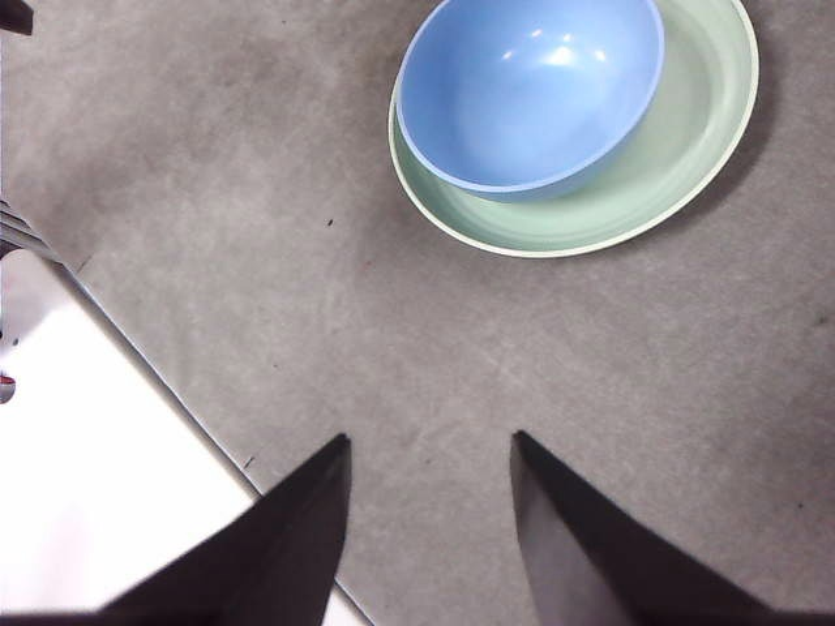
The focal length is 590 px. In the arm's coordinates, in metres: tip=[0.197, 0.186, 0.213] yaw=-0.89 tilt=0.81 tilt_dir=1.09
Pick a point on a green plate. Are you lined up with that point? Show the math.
Green plate: at (688, 136)
Where the gripper would land if lowered straight down: (575, 501)
Offset right in the picture ~ 0.075 m
Offset up in the picture ~ 0.184 m
Picture right, in the arm's axes = (cos(yaw), sin(yaw)) = (cos(-0.89), sin(-0.89)) = (0.629, -0.777)
Picture up, in the arm's axes = (-sin(yaw), cos(yaw)) = (0.777, 0.629)
Move = offset right * picture right + offset up * picture up = 0.075 * (0.629, -0.777) + 0.184 * (0.777, 0.629) = (0.190, 0.057) m
New position = tip + move = (0.197, 0.186) + (0.190, 0.057) = (0.387, 0.243) m
Distance to move = sqrt(0.190**2 + 0.057**2) = 0.198 m
Lined up (within 0.02 m)? 0.198 >= 0.02, so no
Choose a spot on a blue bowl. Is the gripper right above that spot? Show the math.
Blue bowl: at (523, 94)
Where the gripper would land if lowered straight down: (575, 501)
Offset right in the picture ~ -0.009 m
Offset up in the picture ~ 0.229 m
Picture right, in the arm's axes = (cos(yaw), sin(yaw)) = (cos(-0.89), sin(-0.89)) = (0.629, -0.777)
Picture up, in the arm's axes = (-sin(yaw), cos(yaw)) = (0.777, 0.629)
Move = offset right * picture right + offset up * picture up = -0.009 * (0.629, -0.777) + 0.229 * (0.777, 0.629) = (0.172, 0.151) m
New position = tip + move = (0.197, 0.186) + (0.172, 0.151) = (0.369, 0.337) m
Distance to move = sqrt(0.172**2 + 0.151**2) = 0.229 m
Lined up (within 0.02 m)? 0.229 >= 0.02, so no
